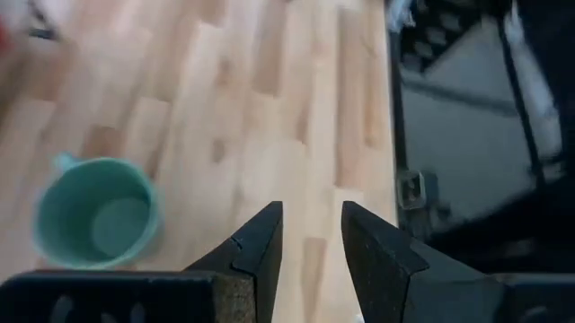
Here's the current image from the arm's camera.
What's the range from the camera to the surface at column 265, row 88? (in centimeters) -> 41.9 centimeters
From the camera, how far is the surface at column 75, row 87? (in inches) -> 13.7 inches
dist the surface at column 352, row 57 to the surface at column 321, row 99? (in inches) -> 4.3 inches
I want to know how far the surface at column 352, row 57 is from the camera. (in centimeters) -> 48.4 centimeters
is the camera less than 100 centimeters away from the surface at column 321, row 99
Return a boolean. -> True
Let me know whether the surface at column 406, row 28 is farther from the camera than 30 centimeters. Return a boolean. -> True
